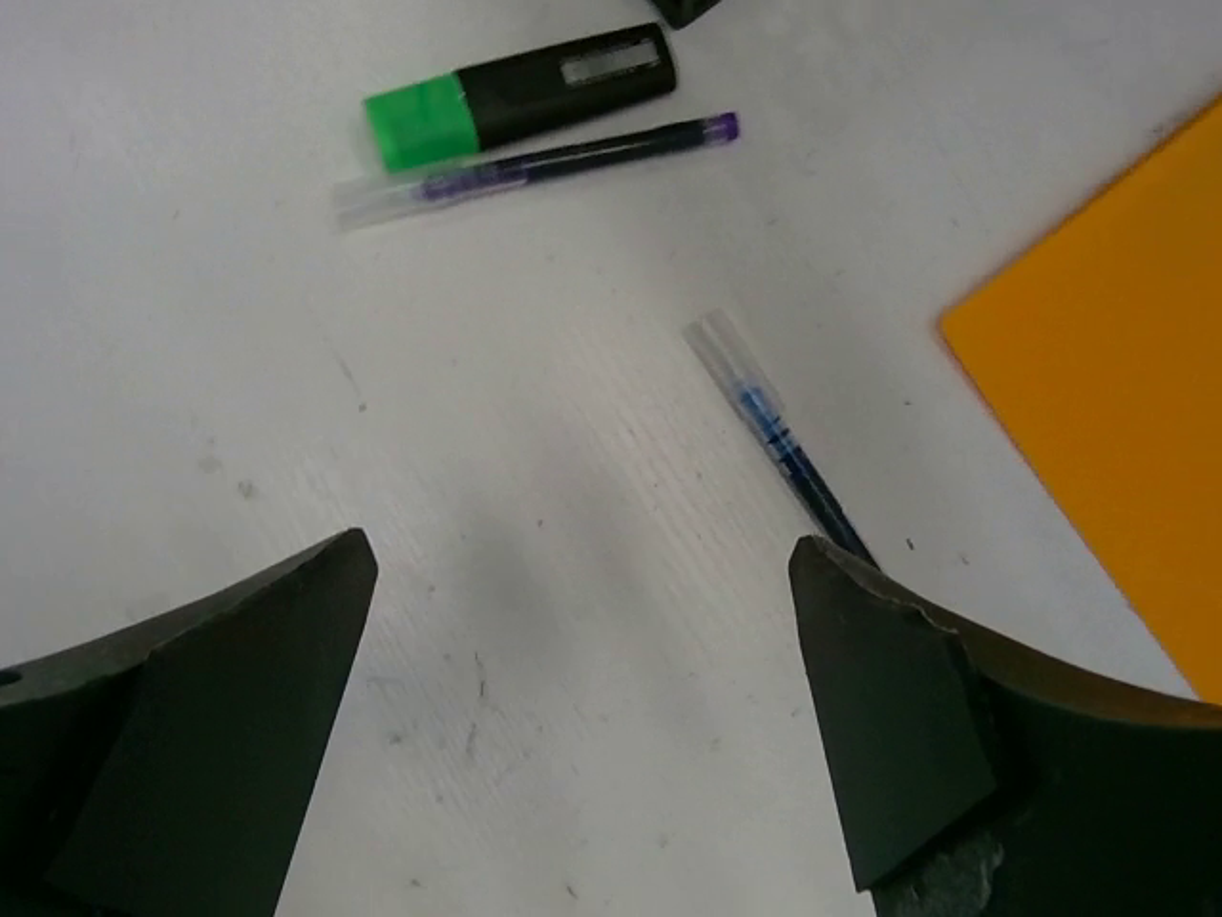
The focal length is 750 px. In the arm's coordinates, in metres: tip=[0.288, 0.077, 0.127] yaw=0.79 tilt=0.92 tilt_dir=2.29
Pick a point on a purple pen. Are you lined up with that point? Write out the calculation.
Purple pen: pixel (379, 201)
Spot straight below the gripper: (561, 524)
Error right in the picture ≈ -0.065 m
Error up in the picture ≈ 0.111 m
Picture right, in the arm's axes = (cos(yaw), sin(yaw)) = (cos(0.79), sin(0.79)) = (0.704, 0.710)
Picture up, in the arm's axes = (-sin(yaw), cos(yaw)) = (-0.710, 0.704)
Move = error right * picture right + error up * picture up = -0.065 * (0.704, 0.710) + 0.111 * (-0.710, 0.704) = (-0.125, 0.032) m
New position = tip + move = (0.288, 0.077) + (-0.125, 0.032) = (0.163, 0.109) m
Length of the move = sqrt((-0.125)^2 + 0.032^2) = 0.129 m
Lined up (within 0.02 m)? 0.129 >= 0.02, so no
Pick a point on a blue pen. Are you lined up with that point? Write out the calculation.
Blue pen: pixel (711, 335)
Spot straight below the gripper: (561, 524)
Error right in the picture ≈ 0.051 m
Error up in the picture ≈ 0.068 m
Picture right, in the arm's axes = (cos(yaw), sin(yaw)) = (cos(0.79), sin(0.79)) = (0.704, 0.710)
Picture up, in the arm's axes = (-sin(yaw), cos(yaw)) = (-0.710, 0.704)
Move = error right * picture right + error up * picture up = 0.051 * (0.704, 0.710) + 0.068 * (-0.710, 0.704) = (-0.012, 0.084) m
New position = tip + move = (0.288, 0.077) + (-0.012, 0.084) = (0.276, 0.161) m
Length of the move = sqrt((-0.012)^2 + 0.084^2) = 0.085 m
Lined up (within 0.02 m)? 0.085 >= 0.02, so no
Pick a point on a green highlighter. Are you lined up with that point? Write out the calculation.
Green highlighter: pixel (485, 106)
Spot straight below the gripper: (561, 524)
Error right in the picture ≈ -0.028 m
Error up in the picture ≈ 0.139 m
Picture right, in the arm's axes = (cos(yaw), sin(yaw)) = (cos(0.79), sin(0.79)) = (0.704, 0.710)
Picture up, in the arm's axes = (-sin(yaw), cos(yaw)) = (-0.710, 0.704)
Move = error right * picture right + error up * picture up = -0.028 * (0.704, 0.710) + 0.139 * (-0.710, 0.704) = (-0.118, 0.078) m
New position = tip + move = (0.288, 0.077) + (-0.118, 0.078) = (0.170, 0.155) m
Length of the move = sqrt((-0.118)^2 + 0.078^2) = 0.141 m
Lined up (within 0.02 m)? 0.141 >= 0.02, so no
